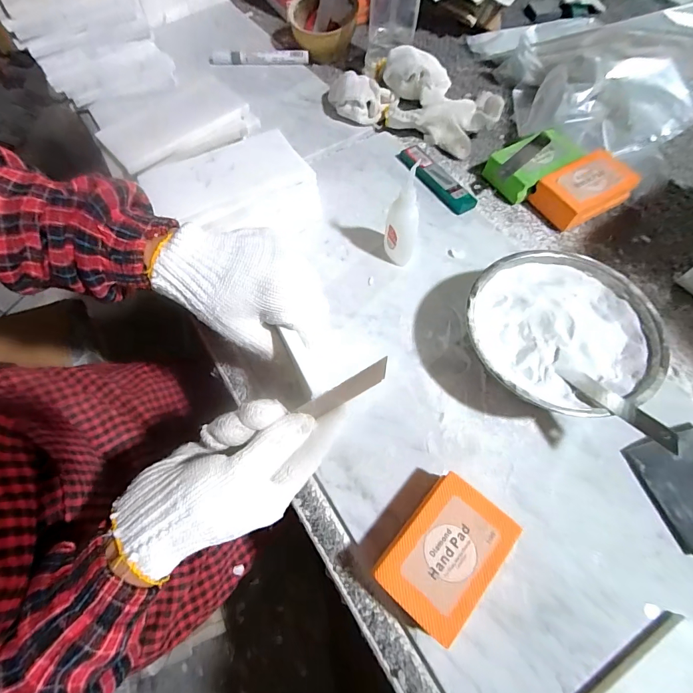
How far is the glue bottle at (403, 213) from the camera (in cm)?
35.8
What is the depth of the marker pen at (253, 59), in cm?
55.4
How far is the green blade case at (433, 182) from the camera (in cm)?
43.7
